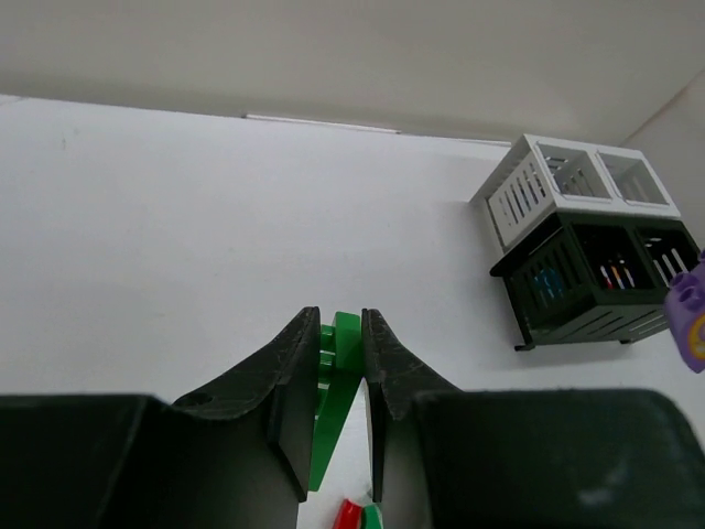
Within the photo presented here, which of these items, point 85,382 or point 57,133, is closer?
point 85,382

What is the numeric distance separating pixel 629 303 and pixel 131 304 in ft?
1.55

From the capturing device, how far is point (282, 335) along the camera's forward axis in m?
0.12

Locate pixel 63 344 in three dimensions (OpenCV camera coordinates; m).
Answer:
(-0.252, 0.063, 0.367)

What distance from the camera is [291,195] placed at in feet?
1.69

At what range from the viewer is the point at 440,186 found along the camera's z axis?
0.60m

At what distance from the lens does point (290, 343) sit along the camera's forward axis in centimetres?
10.8

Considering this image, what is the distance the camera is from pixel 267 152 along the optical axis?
1.768 ft

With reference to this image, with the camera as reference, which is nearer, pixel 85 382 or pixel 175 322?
pixel 85 382

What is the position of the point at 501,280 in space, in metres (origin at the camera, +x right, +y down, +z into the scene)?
(0.186, 0.013, 0.547)

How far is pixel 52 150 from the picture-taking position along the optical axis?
454 mm

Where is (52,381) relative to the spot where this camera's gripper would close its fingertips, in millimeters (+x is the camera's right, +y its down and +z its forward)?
(-244, 76, 202)

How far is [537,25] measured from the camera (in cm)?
54.6

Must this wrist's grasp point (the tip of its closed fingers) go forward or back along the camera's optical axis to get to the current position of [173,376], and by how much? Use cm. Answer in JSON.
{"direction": "forward", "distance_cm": 23.1}

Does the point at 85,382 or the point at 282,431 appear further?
the point at 85,382

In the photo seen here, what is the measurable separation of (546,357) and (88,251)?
0.51m

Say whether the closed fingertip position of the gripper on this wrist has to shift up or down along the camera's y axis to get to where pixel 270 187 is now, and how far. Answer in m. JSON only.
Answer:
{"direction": "up", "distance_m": 0.115}

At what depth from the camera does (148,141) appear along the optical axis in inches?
19.50

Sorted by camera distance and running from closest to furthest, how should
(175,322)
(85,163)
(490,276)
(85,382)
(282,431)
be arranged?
(282,431), (85,382), (175,322), (85,163), (490,276)

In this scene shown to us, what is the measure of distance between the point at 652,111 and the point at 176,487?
0.90 m

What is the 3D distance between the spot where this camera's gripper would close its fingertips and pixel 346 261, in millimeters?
344

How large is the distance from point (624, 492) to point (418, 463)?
1.4 cm

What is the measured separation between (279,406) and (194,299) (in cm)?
37.8

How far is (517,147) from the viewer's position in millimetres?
511

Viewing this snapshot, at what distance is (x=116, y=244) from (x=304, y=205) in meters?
0.20

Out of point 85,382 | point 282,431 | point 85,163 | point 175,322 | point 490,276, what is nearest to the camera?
point 282,431

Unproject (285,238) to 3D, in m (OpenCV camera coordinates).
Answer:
(-0.078, -0.036, 0.484)
